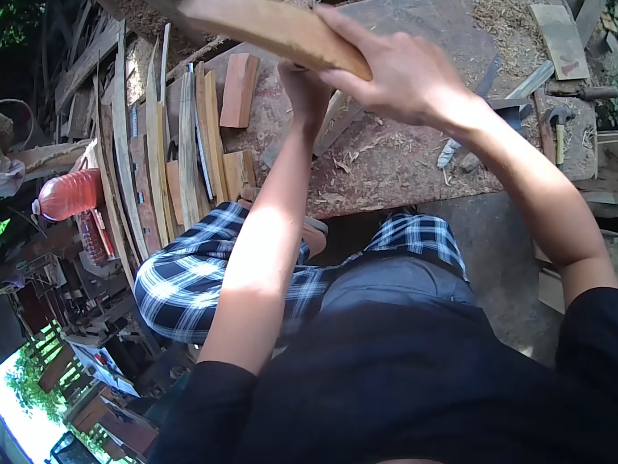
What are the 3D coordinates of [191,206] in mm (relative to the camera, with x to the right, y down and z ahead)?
(-312, -66, 680)

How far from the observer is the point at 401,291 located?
32.5 cm

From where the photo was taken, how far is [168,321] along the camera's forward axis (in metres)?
0.31

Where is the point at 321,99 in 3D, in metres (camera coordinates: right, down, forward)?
(0.012, -0.163, 0.311)

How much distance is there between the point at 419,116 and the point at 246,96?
0.48m

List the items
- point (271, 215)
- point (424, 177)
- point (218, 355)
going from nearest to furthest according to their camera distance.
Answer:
point (218, 355), point (271, 215), point (424, 177)

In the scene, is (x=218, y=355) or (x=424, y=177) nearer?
(x=218, y=355)

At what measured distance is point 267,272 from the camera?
0.28m

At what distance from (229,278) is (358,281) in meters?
0.17

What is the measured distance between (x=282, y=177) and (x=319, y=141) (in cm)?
28.1

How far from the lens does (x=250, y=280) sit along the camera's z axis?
0.912 feet

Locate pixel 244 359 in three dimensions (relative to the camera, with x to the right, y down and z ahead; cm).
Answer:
(-5.8, 10.9, 21.4)

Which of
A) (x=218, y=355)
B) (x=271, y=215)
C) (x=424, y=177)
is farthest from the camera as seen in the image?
(x=424, y=177)

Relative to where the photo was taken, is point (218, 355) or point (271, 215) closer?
point (218, 355)

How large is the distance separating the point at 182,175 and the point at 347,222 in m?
1.01

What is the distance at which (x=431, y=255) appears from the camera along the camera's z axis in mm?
419

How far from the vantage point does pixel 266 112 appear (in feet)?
1.95

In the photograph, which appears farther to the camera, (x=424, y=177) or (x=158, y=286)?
(x=424, y=177)

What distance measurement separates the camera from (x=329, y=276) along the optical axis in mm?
451

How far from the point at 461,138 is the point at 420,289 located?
209mm

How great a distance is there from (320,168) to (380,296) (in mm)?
367

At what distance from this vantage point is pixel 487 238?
1.08 metres

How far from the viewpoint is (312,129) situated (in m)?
0.32
